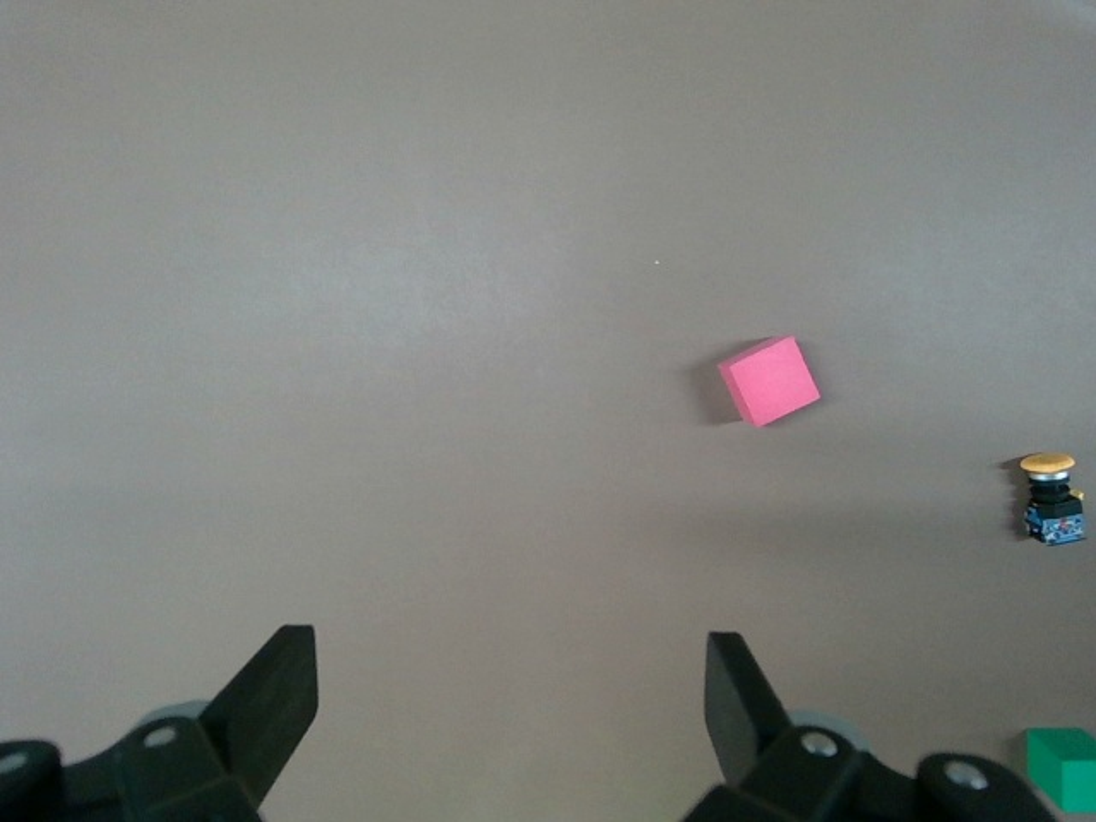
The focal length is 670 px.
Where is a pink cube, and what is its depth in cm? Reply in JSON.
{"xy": [771, 381], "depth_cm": 56.3}
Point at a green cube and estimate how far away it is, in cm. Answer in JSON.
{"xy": [1059, 752], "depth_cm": 60.9}
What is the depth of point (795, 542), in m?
0.637
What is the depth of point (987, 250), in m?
0.592
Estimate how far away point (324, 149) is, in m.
0.636
